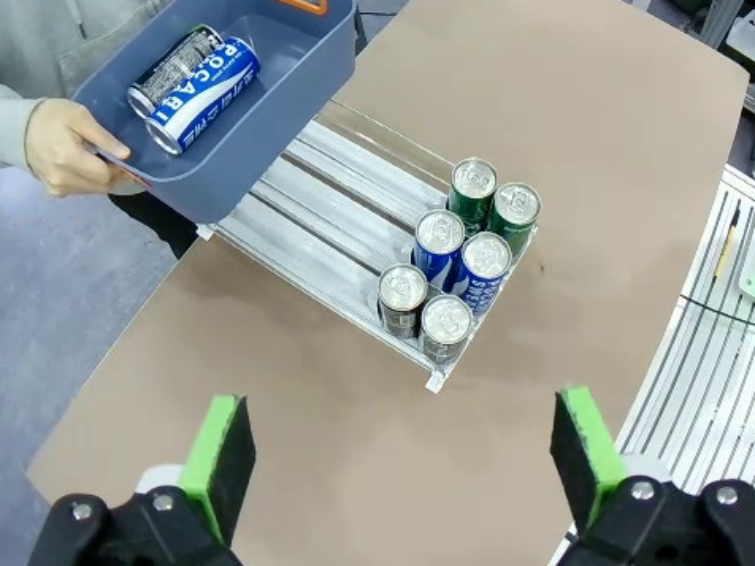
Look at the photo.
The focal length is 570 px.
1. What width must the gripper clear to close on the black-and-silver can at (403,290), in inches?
1.8 inches
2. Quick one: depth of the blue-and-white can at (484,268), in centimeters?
57.5 centimeters
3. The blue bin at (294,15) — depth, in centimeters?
61.3 centimeters
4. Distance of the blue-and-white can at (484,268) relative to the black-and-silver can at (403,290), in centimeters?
8.6 centimeters
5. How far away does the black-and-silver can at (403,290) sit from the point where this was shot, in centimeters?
58.3 centimeters
